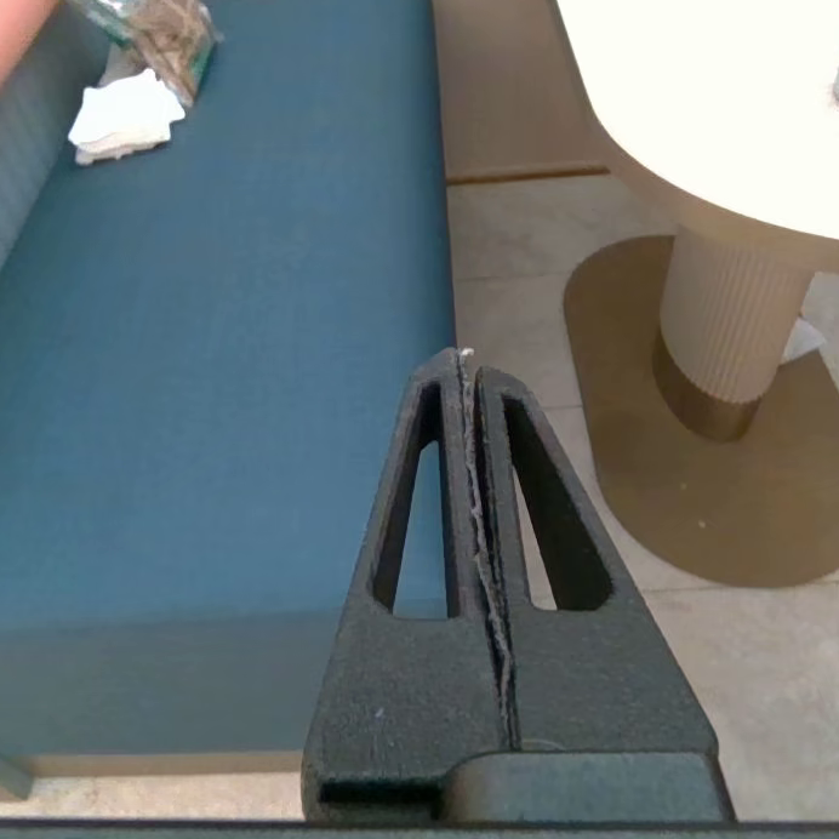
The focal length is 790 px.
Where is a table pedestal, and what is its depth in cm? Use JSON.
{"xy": [730, 455], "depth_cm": 120.2}
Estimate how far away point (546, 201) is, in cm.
166.3
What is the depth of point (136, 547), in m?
0.626
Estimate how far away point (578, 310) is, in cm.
143.5
